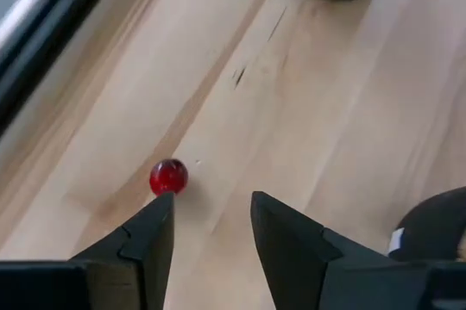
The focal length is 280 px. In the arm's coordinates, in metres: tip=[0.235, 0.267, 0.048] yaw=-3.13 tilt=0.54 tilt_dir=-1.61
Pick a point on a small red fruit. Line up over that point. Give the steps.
Small red fruit: pixel (168, 177)
Where the gripper would land: (206, 207)
Gap right in the image ≈ -0.023 m
Gap up in the image ≈ 0.016 m
Image right, in the arm's axes = (cos(yaw), sin(yaw)) = (cos(-3.13), sin(-3.13)) = (-1.000, -0.012)
Image up, in the arm's axes = (-sin(yaw), cos(yaw)) = (0.012, -1.000)
Move = gap right · image right + gap up · image up = -0.023 · (-1.000, -0.012) + 0.016 · (0.012, -1.000) = (0.023, -0.016) m
New position = tip + move = (0.235, 0.267) + (0.023, -0.016) = (0.258, 0.251) m
Distance to move = √(0.023² + (-0.016)²) = 0.028 m
Lined up before moving (within 0.02 m)? 0.028 ≥ 0.02, so no
